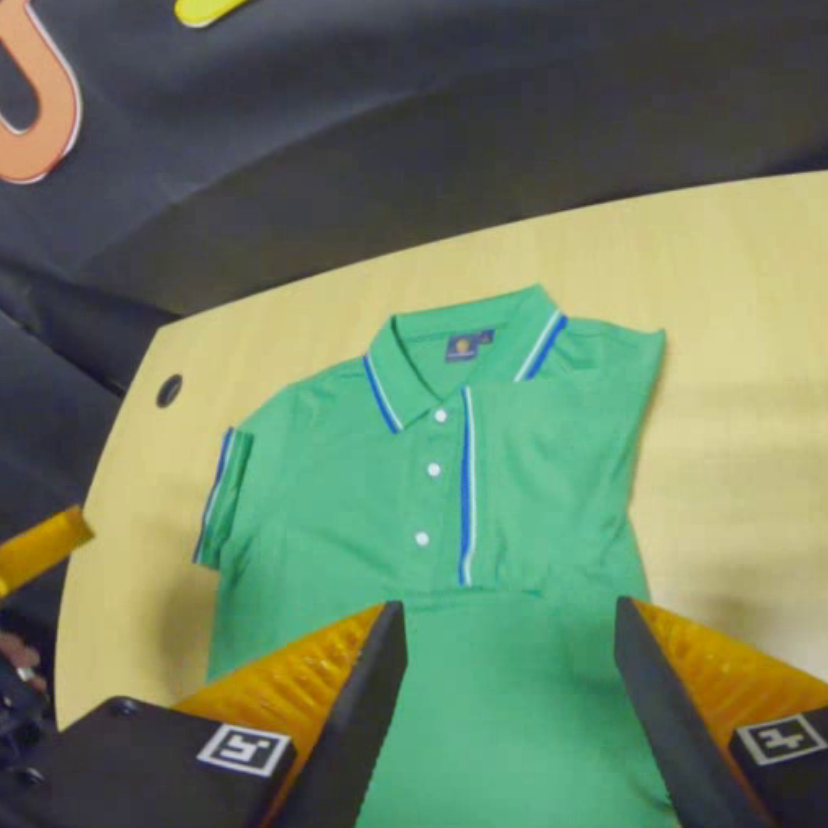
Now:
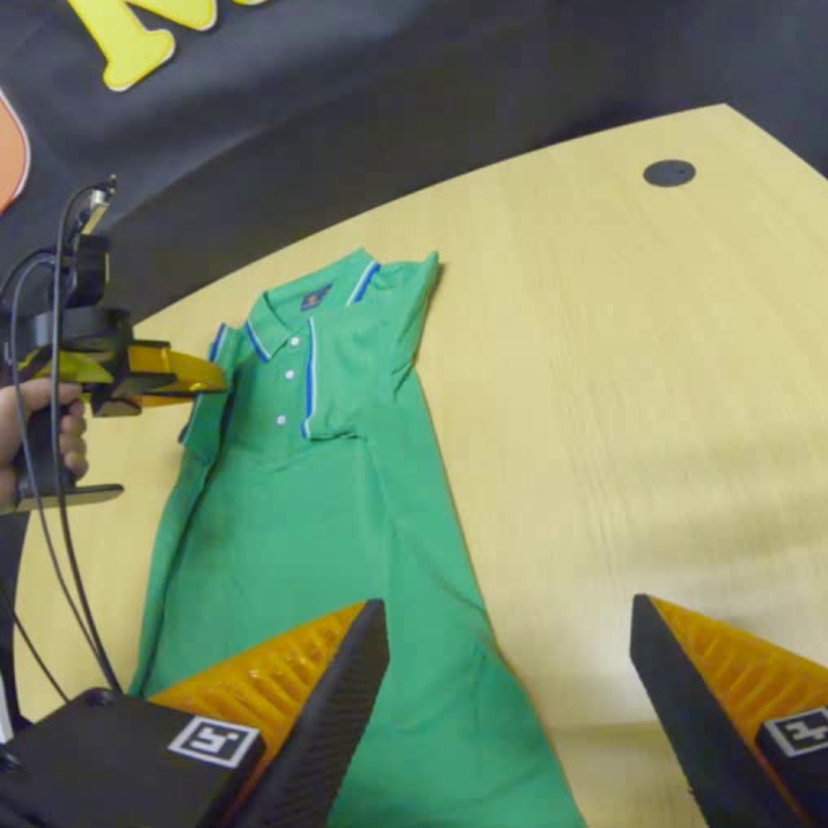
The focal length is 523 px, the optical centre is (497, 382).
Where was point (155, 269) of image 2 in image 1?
[245, 252]
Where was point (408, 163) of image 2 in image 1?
[608, 165]
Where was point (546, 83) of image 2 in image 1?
[810, 95]
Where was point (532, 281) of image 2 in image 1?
[801, 405]
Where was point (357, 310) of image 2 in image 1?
[536, 391]
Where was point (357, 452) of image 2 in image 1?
[539, 626]
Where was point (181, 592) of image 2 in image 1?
hidden
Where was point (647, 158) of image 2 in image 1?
out of view
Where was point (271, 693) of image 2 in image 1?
on the gripper
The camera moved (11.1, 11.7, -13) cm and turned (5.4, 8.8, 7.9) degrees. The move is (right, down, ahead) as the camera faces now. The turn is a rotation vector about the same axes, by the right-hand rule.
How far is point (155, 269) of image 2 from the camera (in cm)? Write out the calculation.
Same point in image 1: (245, 252)
Lens distortion: too large to triangulate
Estimated depth ≈ 65.7 cm
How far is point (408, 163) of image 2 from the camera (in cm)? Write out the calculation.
Same point in image 1: (608, 165)
Lens distortion: too large to triangulate
Estimated depth ≈ 57.8 cm
